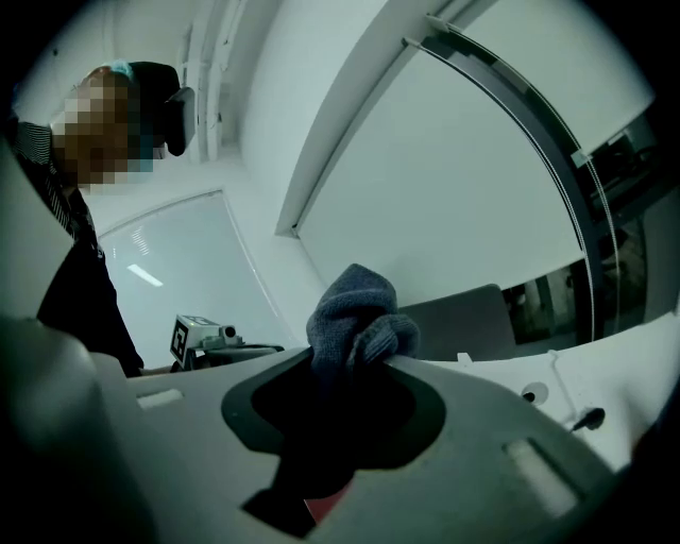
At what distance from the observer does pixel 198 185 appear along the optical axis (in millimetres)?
1009

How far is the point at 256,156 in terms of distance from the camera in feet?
3.541

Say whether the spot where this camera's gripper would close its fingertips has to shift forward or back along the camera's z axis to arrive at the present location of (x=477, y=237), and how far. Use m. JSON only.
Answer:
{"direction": "forward", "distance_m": 0.328}

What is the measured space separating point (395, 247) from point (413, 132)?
0.463m

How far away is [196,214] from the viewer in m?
0.957

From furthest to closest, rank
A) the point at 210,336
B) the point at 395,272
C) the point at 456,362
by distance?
1. the point at 395,272
2. the point at 456,362
3. the point at 210,336

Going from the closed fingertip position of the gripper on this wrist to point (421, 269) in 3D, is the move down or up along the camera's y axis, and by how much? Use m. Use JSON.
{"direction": "up", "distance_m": 0.053}

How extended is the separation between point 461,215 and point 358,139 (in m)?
0.537

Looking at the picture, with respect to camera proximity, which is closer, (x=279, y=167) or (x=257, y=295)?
(x=279, y=167)

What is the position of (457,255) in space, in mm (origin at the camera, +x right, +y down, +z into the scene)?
(431, -50, 506)

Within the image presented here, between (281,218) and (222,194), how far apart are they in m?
0.586

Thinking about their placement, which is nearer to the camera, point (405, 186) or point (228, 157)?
point (405, 186)

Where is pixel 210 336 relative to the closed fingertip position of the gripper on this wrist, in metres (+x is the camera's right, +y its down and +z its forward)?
(-0.194, 0.053, 0.099)

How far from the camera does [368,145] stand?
588mm

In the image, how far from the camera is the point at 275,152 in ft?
2.748

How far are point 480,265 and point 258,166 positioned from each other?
1.531m

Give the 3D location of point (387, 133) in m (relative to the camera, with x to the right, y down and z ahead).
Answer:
(0.192, -0.533, 0.509)

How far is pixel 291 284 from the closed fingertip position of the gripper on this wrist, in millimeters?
1093

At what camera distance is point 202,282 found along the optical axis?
876 millimetres

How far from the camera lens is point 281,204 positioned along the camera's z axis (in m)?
1.007

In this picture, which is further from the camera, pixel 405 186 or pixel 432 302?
pixel 405 186

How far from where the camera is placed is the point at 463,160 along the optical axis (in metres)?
0.374

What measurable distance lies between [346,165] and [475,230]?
627 mm

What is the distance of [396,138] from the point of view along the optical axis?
1.621 feet

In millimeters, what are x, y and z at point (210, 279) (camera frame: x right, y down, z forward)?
(-842, 71, 907)

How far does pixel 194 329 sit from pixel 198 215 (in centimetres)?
125.6

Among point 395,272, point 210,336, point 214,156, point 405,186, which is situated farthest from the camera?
point 214,156
